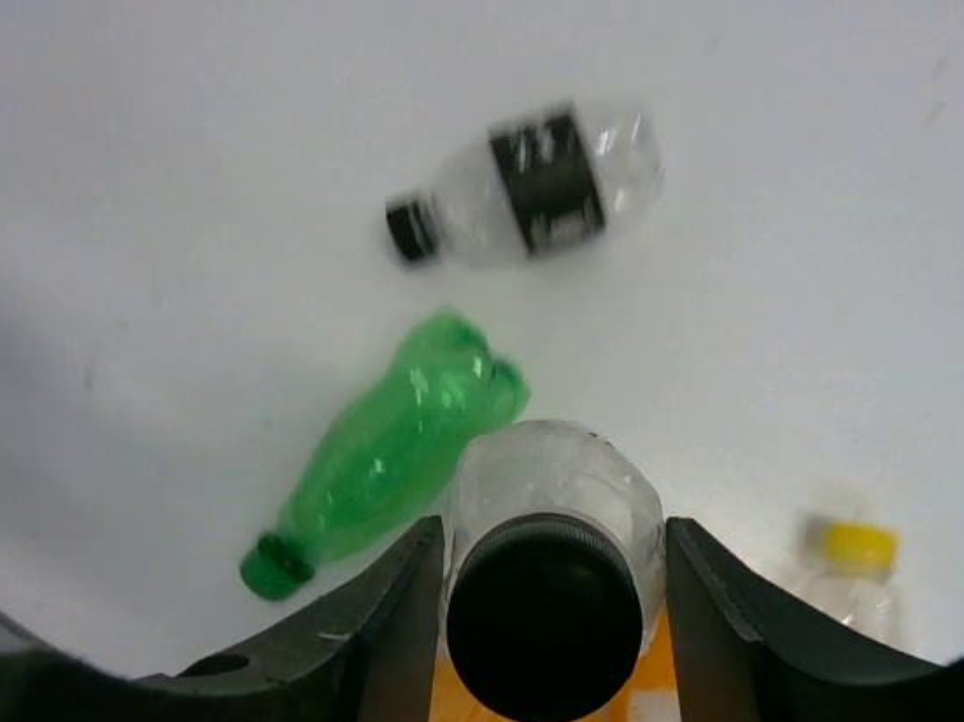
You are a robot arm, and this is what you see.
Operator: A gripper sweeps horizontally across the image from the left edge to the right edge. Which does it pass first, the black cap at <544, 622> or the slim green bottle at <391, 447>?
[a] the slim green bottle
[b] the black cap
Robot: a
Operator: Trimming a strip off just one side edge, which side, left or right, would you crop to cut out the slim green bottle at <391, 447> but keep the black cap at <544, 622>?
[a] right
[b] left
Robot: b
Operator: Sweeping your gaze down the frame from its upper edge, which would you notice first, the black cap at <544, 622> or the slim green bottle at <391, 447>?
[a] the slim green bottle
[b] the black cap
Robot: a
